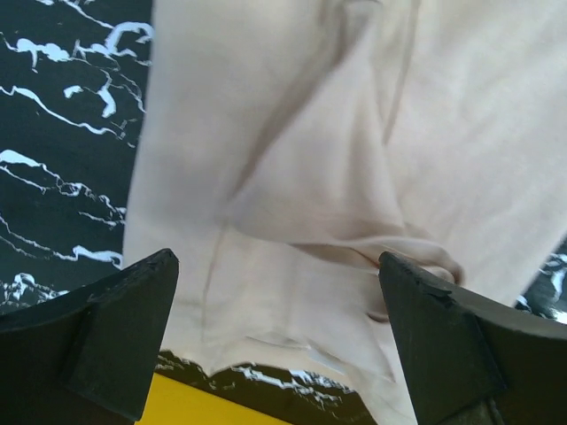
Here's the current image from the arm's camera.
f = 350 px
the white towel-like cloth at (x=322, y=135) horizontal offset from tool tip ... right by 1.9cm
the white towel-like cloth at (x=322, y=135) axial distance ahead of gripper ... 5.4cm
